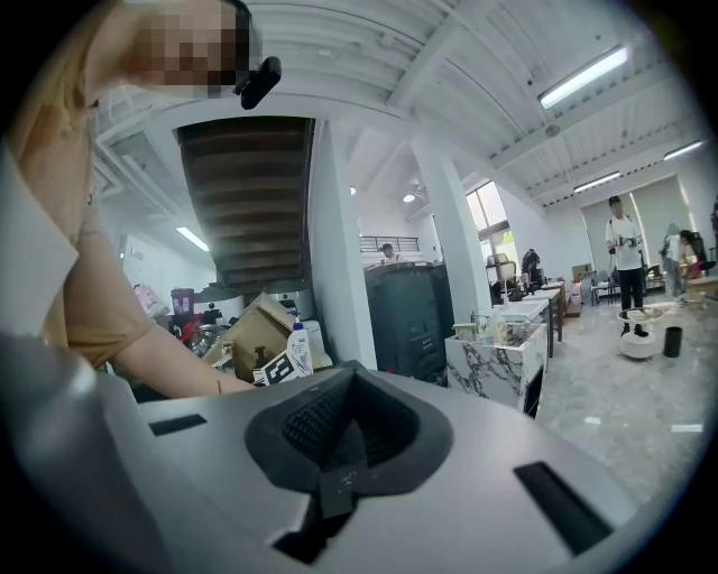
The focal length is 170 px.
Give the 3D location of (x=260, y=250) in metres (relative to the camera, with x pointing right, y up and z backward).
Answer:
(-1.346, 0.462, -2.128)

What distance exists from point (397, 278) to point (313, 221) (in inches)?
58.03

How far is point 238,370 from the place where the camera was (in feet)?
1.745

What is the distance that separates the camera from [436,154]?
1202 mm

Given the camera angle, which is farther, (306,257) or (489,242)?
(489,242)

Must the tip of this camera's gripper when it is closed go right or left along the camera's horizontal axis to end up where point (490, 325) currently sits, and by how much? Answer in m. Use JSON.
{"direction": "right", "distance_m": 0.816}

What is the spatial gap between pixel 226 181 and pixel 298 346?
201.3 cm

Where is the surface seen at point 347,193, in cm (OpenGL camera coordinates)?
(-7.8, 62.0, -107.6)

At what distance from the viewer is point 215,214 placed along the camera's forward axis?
1543 millimetres

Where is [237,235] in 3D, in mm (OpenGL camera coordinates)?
(-1556, 618, -1865)

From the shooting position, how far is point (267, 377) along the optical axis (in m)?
0.258

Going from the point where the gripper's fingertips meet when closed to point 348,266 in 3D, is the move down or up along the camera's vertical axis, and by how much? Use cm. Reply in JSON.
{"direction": "up", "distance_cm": 16.0}

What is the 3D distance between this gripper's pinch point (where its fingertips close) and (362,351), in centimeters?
93.3

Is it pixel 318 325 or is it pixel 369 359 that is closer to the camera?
pixel 369 359

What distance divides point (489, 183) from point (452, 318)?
22.607ft

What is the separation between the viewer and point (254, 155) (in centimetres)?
132.2

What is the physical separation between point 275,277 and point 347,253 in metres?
1.981

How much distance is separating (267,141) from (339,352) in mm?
2159

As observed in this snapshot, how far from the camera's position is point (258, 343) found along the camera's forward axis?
0.580 metres

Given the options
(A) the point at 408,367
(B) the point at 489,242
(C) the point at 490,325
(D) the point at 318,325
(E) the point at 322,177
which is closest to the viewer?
(C) the point at 490,325

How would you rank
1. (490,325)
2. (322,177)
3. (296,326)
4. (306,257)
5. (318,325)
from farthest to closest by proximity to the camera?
(306,257) > (322,177) > (318,325) > (490,325) > (296,326)

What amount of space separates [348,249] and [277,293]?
3.179 feet

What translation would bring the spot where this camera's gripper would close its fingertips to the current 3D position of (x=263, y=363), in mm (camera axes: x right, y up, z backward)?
(-344, -240, -435)

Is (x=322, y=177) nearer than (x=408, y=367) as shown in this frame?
No

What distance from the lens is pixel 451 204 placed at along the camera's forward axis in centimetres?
119.3

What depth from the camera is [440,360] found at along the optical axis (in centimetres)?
127.0

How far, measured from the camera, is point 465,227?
1151 millimetres
